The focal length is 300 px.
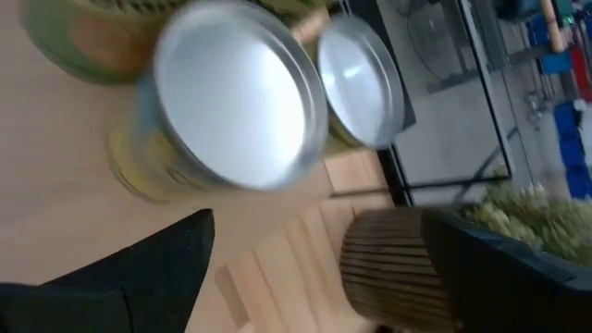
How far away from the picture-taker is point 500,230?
0.21m

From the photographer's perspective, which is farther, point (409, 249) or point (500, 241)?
point (409, 249)

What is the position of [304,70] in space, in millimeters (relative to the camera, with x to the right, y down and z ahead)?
(4, -41, 125)

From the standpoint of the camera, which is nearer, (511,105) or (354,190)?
(354,190)

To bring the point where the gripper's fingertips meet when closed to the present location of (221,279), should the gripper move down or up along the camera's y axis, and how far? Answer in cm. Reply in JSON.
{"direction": "down", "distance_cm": 6.9}

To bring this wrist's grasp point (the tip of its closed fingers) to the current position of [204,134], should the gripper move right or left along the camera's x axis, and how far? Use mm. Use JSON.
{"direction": "left", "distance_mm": 39}

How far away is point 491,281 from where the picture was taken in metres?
0.07

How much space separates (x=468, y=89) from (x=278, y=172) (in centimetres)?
359.5

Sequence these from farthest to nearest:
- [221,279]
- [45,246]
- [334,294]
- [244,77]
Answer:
[334,294]
[221,279]
[45,246]
[244,77]

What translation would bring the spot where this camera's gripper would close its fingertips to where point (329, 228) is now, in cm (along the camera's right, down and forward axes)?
(2.8, 4.6, 21.4)

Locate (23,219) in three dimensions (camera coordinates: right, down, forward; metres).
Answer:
(-0.122, 0.023, 0.134)

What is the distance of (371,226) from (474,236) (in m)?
0.25

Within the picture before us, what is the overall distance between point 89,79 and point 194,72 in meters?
0.10

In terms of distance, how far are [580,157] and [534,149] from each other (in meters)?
0.66

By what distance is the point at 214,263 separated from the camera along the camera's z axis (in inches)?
7.40

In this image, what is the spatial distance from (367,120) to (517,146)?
446.0cm

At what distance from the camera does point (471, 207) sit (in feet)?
0.82

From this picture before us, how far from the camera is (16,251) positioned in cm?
13.1

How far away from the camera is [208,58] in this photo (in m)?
0.10

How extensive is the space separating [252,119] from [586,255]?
23.5 centimetres

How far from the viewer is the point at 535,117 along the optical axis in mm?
4155

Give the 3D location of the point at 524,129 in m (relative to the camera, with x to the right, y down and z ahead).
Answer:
(2.960, -0.494, 3.809)

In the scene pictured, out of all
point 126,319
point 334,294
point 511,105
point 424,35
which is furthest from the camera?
point 511,105

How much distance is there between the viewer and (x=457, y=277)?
87 mm

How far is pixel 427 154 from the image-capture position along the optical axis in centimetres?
239.3

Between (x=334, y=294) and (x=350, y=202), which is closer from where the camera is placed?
(x=334, y=294)

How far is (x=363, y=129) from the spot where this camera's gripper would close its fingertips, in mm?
56
